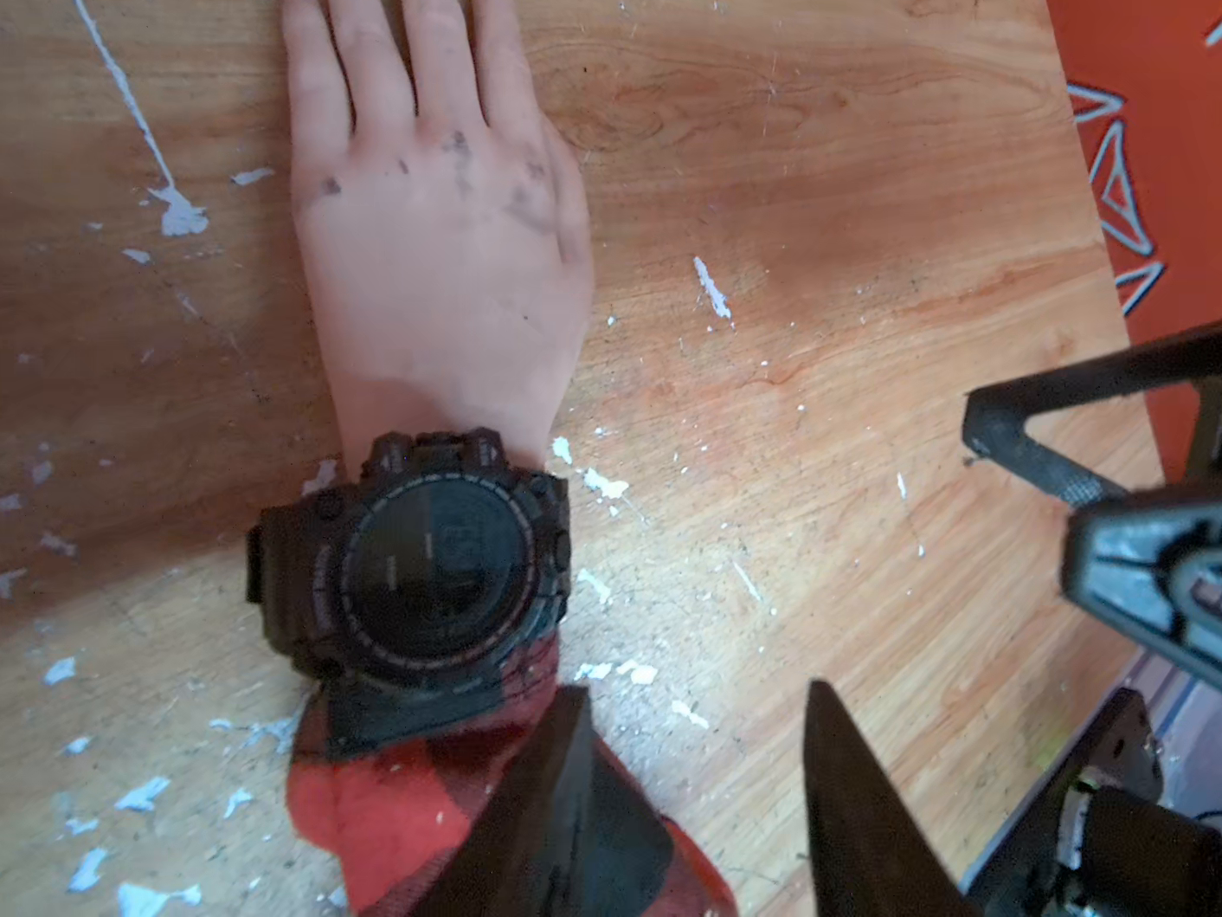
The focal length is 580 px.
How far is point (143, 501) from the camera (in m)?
0.15
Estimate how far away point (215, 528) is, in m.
0.15
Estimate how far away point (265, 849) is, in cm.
15.3
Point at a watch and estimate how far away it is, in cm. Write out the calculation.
Pixel: (412, 568)
Opposite edges: (365, 463), (495, 711)
Apparent size = sqrt((495 - 365)**2 + (711 - 463)**2) = 280 px
True size ~ 6.1 cm
Distance from the camera = focal length * true size / apparent size = 580 * 6.1 / 280 = 12.6 cm
